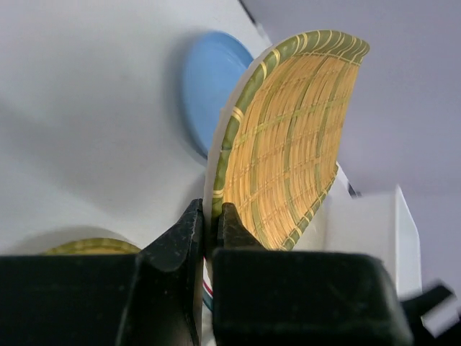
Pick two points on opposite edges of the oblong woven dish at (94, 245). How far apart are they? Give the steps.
Physical span ≈ 6.6 cm
Endpoints: (57, 246), (134, 245)
Span in pixels = √((134 − 57)² + (246 − 245)²) = 77 px
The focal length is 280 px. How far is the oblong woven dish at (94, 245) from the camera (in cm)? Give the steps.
Depth = focal length × physical span / span in pixels = 280 × 6.6 / 77 = 24.0 cm
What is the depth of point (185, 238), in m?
0.092
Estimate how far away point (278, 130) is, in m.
0.202
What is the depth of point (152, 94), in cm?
32.5
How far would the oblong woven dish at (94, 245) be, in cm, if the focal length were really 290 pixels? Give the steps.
Depth = focal length × physical span / span in pixels = 290 × 6.6 / 77 = 24.9 cm
